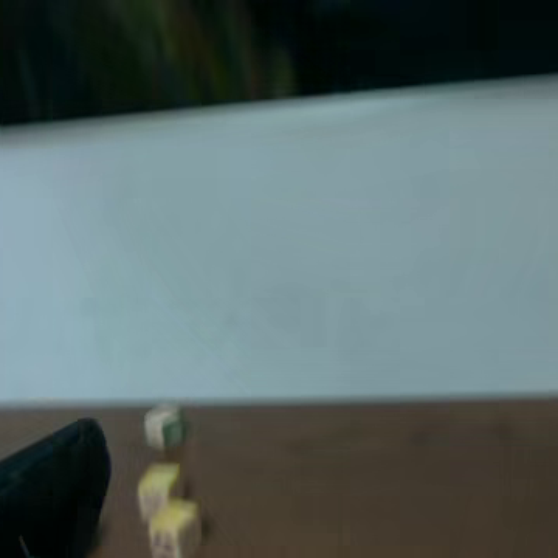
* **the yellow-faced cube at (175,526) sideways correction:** 0.140 meters left.
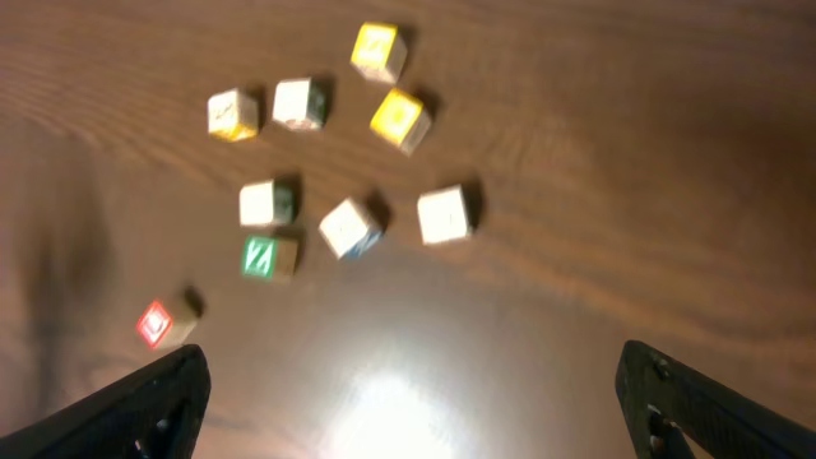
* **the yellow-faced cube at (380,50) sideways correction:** 0.020 meters left.
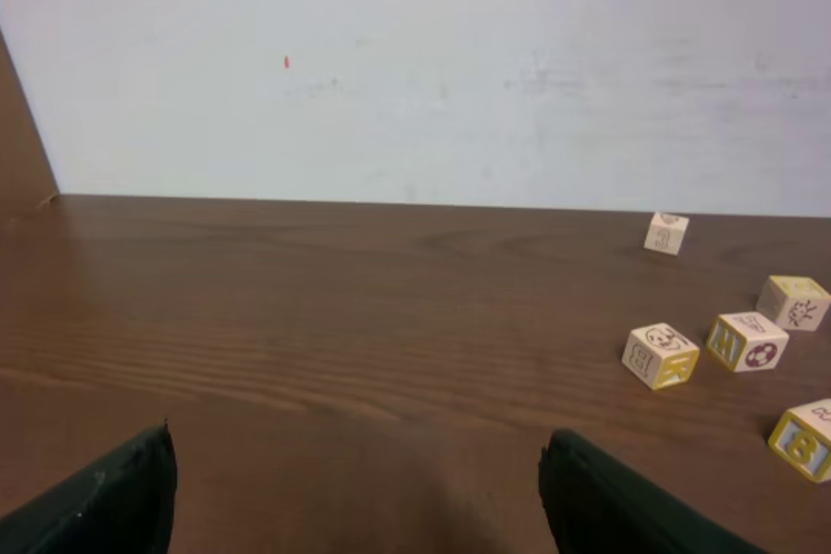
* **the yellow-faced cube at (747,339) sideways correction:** 0.257 meters right.
